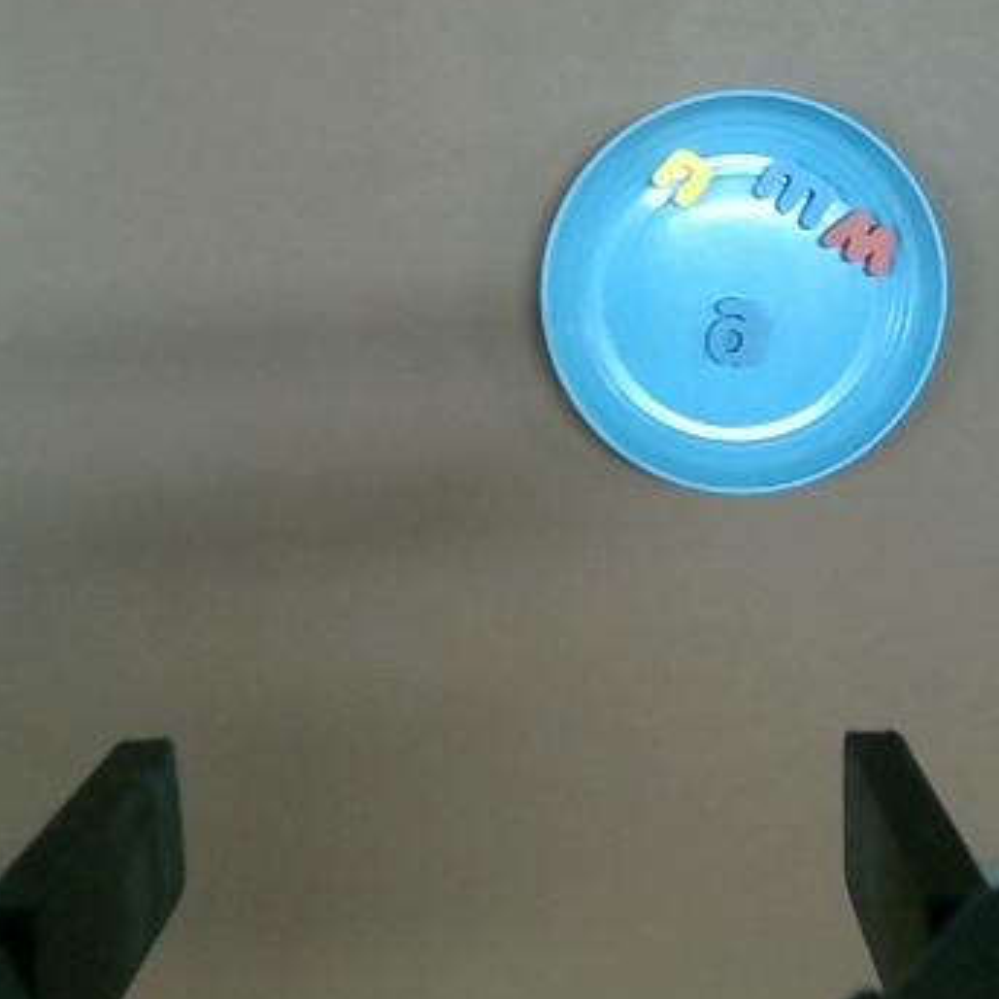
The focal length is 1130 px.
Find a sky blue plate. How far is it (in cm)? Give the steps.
Location: (747, 249)
Edges: (543, 291), (945, 291)
Span in pixels = 945 - 543 = 402 px
Physical span ~ 19.7 cm
Distance = focal length * physical span / span in pixels = 1130 * 19.7 / 402 = 55.4 cm
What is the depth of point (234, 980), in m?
0.62
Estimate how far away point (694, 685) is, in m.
0.60
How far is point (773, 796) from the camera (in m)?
0.61
